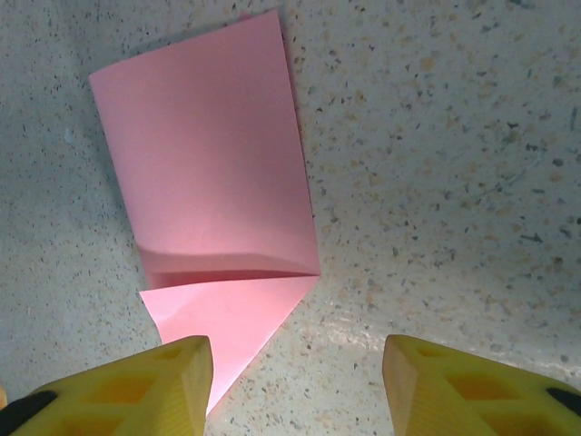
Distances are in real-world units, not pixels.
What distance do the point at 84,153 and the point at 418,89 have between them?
20.9 centimetres

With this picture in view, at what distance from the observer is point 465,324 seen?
0.120 m

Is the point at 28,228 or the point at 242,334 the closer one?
the point at 242,334

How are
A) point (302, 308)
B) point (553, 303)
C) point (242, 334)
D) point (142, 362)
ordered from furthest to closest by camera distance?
point (242, 334) → point (302, 308) → point (553, 303) → point (142, 362)

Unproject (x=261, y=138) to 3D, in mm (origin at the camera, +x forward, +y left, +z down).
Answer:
(152, 13, -35)

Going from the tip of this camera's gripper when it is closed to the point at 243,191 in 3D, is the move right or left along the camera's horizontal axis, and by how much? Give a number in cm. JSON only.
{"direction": "left", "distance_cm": 2.2}

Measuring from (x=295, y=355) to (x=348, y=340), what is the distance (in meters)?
0.030

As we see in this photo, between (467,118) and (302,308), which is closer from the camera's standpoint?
(467,118)

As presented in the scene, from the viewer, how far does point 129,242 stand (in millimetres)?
219

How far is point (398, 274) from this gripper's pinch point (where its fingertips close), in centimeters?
5.5

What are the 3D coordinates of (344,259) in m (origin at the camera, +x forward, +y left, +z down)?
(0.141, -0.021, 0.015)

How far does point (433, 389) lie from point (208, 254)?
0.429ft

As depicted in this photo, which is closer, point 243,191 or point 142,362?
point 142,362

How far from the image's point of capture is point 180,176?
0.177 m

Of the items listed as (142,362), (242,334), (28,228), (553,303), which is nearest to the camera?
(142,362)

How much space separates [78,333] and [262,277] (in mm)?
202

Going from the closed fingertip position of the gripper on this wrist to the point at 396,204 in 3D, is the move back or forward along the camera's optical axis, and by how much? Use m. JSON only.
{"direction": "forward", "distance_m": 0.033}

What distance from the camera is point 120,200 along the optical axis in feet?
0.709

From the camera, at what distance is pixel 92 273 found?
0.250 meters

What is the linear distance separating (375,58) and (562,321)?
10.1 centimetres

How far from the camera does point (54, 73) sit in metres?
0.232

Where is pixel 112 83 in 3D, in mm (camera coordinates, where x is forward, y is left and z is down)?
(197, 100, -77)

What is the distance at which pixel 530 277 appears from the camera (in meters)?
0.107

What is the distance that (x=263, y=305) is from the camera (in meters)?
0.166

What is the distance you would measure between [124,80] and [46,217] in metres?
0.149

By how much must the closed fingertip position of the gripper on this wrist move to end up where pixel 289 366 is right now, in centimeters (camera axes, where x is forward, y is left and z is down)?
(7.2, 0.3, 3.3)

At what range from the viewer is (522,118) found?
102 millimetres
